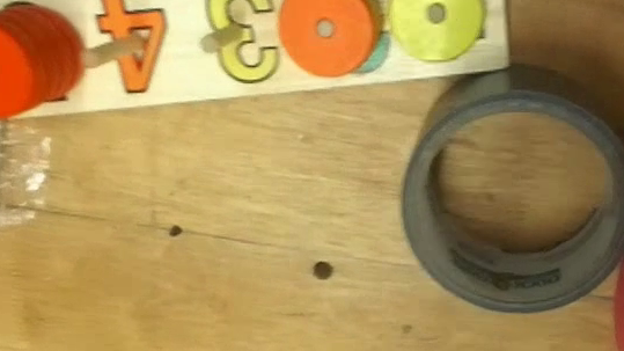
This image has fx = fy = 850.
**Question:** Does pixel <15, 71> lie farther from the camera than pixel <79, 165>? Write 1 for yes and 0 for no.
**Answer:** 0

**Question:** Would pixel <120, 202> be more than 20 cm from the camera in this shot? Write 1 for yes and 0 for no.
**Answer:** 1

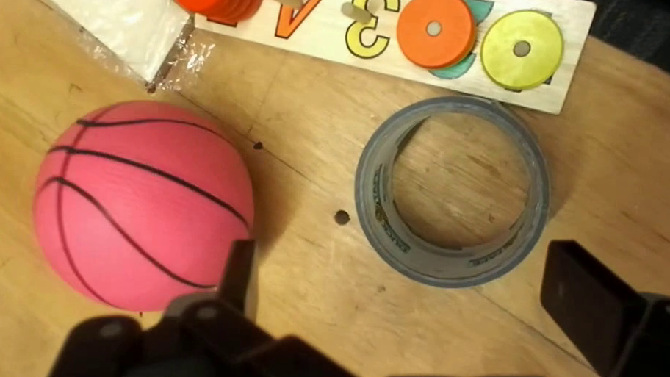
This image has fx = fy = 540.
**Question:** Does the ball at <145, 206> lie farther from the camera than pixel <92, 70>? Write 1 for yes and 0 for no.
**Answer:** 0

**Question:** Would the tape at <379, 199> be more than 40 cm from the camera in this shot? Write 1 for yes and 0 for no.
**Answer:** 0

